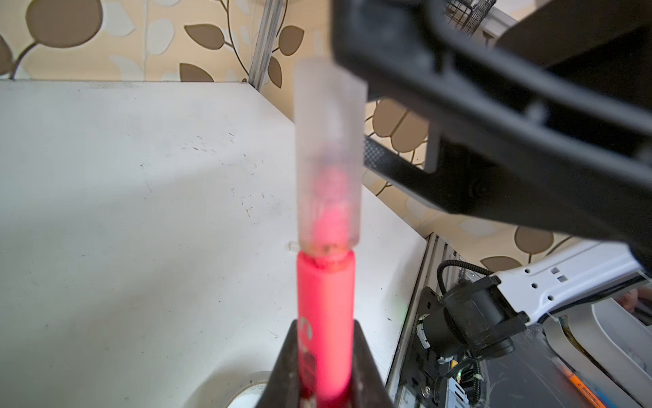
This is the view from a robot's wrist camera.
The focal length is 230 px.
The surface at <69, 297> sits 9 inches from the camera.
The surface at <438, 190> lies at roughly 4 inches from the camera.
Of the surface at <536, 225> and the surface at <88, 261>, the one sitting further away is the surface at <88, 261>.
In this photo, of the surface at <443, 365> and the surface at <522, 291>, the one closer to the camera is the surface at <522, 291>.
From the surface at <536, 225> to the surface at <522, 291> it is 12 inches.
